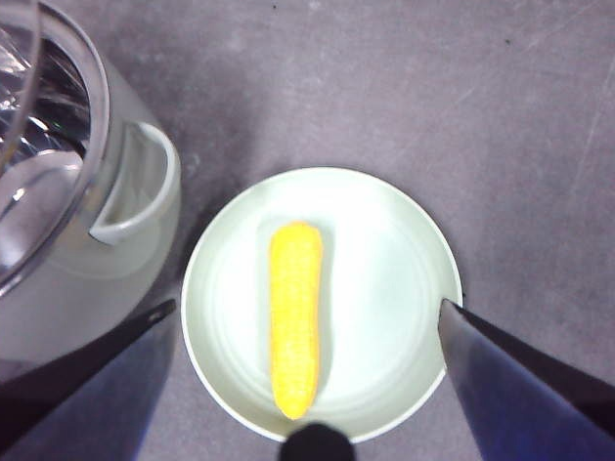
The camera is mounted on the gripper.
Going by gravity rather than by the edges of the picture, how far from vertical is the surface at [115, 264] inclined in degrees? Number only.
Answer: 3
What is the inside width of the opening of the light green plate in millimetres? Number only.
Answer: 192
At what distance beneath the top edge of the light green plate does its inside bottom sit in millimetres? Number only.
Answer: 22
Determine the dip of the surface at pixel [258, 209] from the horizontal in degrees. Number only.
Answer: 39
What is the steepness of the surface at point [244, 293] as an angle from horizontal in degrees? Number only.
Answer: 3
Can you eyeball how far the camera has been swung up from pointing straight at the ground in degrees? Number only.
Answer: 20
